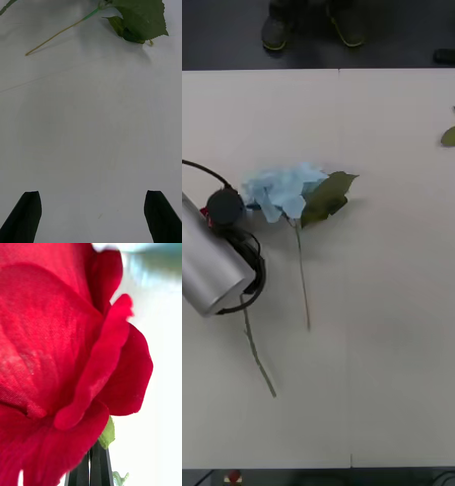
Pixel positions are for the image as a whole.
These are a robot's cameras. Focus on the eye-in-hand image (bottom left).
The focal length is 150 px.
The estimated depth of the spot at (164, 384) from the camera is thirteen centimetres.
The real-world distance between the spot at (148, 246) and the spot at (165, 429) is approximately sixteen centimetres.
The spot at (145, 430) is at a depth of fourteen centimetres.
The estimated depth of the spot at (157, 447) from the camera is fourteen centimetres.
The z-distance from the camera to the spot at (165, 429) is fourteen centimetres.
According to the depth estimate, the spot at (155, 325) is twelve centimetres from the camera.
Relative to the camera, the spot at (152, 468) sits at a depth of fifteen centimetres.
